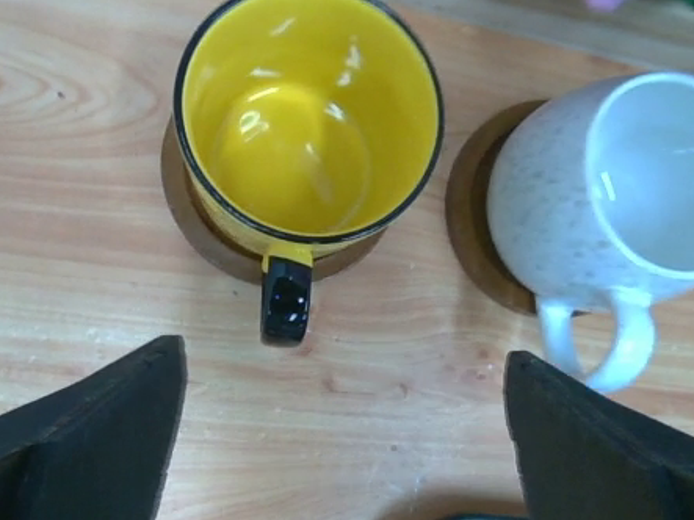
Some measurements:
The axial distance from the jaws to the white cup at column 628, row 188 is 0.129 metres.
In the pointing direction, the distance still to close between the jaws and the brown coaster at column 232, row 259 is 0.099 metres.
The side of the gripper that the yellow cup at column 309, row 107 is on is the left.
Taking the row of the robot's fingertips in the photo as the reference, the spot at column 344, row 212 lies above it.
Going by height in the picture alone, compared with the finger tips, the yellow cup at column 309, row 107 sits higher.
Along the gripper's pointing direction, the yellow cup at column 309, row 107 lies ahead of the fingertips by 0.158 metres.
